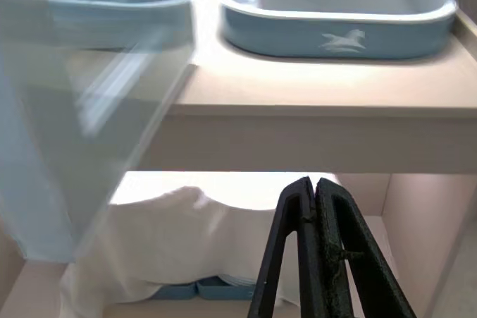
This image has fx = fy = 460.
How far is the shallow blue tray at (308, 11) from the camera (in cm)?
62.0
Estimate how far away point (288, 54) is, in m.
0.62
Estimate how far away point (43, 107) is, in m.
0.26
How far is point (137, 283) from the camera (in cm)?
86.4
